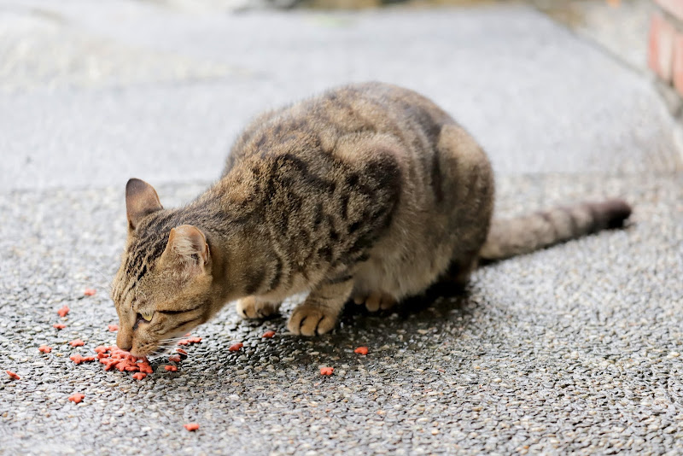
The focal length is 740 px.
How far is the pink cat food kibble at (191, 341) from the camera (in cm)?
333.0
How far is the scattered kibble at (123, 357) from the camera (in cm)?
310.7
